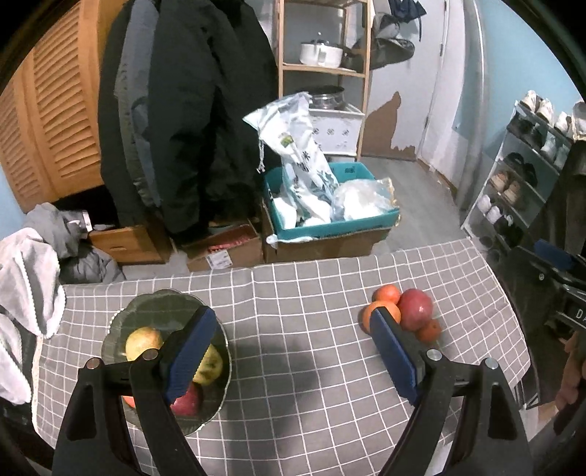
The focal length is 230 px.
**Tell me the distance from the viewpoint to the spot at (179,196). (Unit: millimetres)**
Its depth is about 495 mm.

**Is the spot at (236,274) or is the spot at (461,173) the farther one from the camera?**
The spot at (461,173) lies farther out.

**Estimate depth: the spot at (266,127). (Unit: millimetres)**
443 mm from the camera.

